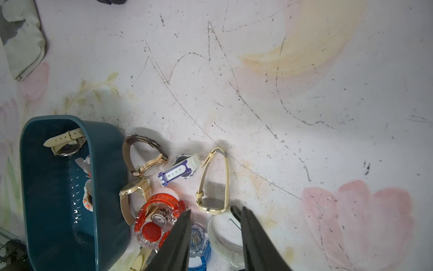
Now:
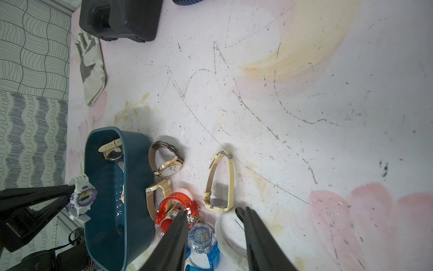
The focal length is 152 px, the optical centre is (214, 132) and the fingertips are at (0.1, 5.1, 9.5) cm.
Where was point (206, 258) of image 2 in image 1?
[200, 260]
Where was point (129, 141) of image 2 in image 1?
[95, 135]
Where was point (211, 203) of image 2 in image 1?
[204, 204]
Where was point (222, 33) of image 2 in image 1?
[219, 14]
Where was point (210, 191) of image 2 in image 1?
[202, 191]
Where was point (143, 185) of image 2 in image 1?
[116, 186]
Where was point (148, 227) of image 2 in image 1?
[123, 233]
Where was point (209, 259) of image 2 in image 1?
[202, 261]
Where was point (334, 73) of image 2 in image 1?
[335, 77]
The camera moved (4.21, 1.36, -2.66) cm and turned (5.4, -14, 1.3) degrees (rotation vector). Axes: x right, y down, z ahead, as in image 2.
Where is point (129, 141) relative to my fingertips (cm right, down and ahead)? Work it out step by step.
In image 1: (95, 135)
Lens distortion: small
Without the rotation = (95, 135) rotated by (-5.4, 14, -1.3) degrees = (146, 150)
Parallax in x = 146 - 129 = 17 px
Pixels from centre = 146 - 214 = -68 px
Depth = (focal length × move right - pixels from centre × move ahead) / parallax = (152 × 4.21 - (-68) × (-2.66)) / 17 = (639.92 - 180.88) / 17 = 459.04 / 17 = 27.0 cm
Right of the camera = (x - centre x) × depth / focal length = (129 - 214) × 27.0 / 152 = -15.1 cm
Down from the camera = (y - centre y) × depth / focal length = (141 - 132) × 27.0 / 152 = 1.6 cm
Offset = (right, down, depth) - fingertips = (-15.1, 1.6, 27.0) - (0.1, 5.1, 9.5) = (-15.2, -3.5, 17.5) cm
If I closed now, would that point be between the fingertips? no
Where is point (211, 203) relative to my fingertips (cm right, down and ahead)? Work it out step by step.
In image 1: (204, 204)
Lens distortion: small
Without the rotation = (204, 204) rotated by (-5.4, 14, -1.3) degrees = (244, 224)
Parallax in x = 244 - 211 = 33 px
Pixels from centre = 244 - 214 = 30 px
Depth = (focal length × move right - pixels from centre × move ahead) / parallax = (152 × 4.21 - 30 × (-2.66)) / 33 = (639.92 - (-79.8)) / 33 = 719.72 / 33 = 21.8 cm
Right of the camera ≈ -0.4 cm
Down from the camera ≈ 9.4 cm
Offset = (right, down, depth) - fingertips = (-0.4, 9.4, 21.8) - (0.1, 5.1, 9.5) = (-0.5, 4.3, 12.3) cm
If I closed now, would that point be between the fingertips? no
